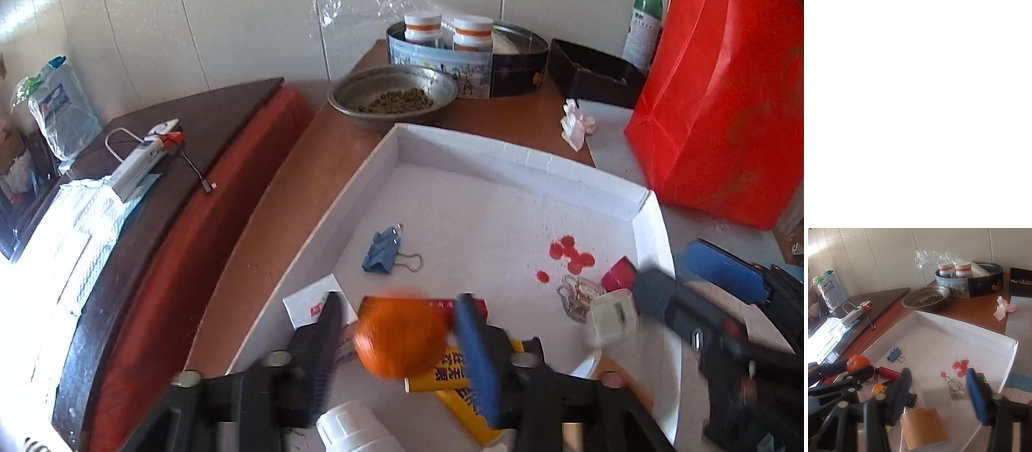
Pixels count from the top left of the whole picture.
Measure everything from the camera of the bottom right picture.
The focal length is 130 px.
Determine the additional camera distance of the point at (991, 259) over the point at (899, 402). -> 38 cm.
Does the camera see the tray at (961, 325) from a shorter distance than the blurred white charger at (937, 397)? -> No.
please estimate depth for the point at (901, 348) -> 30 cm.
